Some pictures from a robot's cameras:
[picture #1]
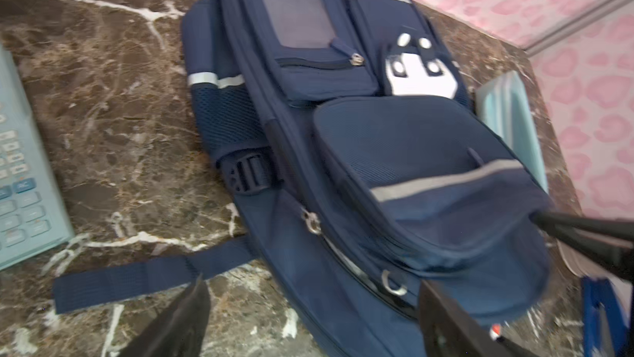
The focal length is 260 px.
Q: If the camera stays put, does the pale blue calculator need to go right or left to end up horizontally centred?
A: right
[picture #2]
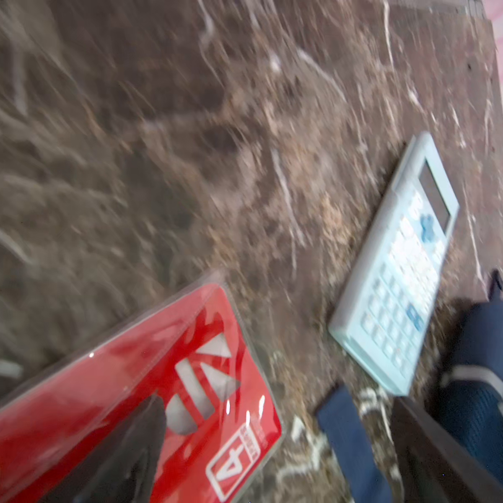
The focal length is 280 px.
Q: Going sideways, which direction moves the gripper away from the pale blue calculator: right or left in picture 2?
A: left
